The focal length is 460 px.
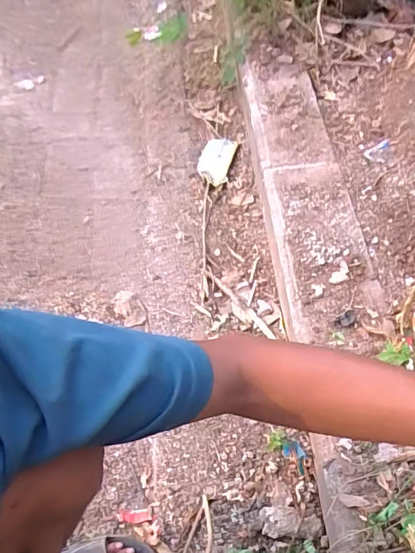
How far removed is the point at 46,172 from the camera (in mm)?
1227

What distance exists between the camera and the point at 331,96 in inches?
44.89

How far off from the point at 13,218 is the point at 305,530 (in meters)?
0.892

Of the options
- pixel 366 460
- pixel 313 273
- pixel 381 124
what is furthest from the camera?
pixel 381 124

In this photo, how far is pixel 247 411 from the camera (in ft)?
1.114

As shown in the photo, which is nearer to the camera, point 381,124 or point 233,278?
point 233,278

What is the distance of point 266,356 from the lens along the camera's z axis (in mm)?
328

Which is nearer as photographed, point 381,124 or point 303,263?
point 303,263

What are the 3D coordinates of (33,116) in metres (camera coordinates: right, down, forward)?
(-0.408, -0.356, 1.431)

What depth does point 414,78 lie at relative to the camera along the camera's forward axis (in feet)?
3.666

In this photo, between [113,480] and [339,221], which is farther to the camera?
[339,221]

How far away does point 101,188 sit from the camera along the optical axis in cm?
117.6

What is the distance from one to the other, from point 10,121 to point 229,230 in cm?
70.2

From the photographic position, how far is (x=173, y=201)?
3.657ft

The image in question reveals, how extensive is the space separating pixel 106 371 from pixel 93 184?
37.68 inches

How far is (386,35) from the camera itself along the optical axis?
121.0cm

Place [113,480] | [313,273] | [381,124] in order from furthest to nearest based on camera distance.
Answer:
[381,124]
[313,273]
[113,480]

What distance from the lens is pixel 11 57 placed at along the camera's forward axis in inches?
64.60

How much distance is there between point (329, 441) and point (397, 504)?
12.4 cm

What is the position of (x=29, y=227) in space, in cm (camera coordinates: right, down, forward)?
(-34.8, -6.6, 110.5)

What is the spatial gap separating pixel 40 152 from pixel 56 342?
1.083 meters

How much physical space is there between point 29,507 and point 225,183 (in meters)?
0.937

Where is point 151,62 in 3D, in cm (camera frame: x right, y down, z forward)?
(-12.1, -54.6, 155.4)
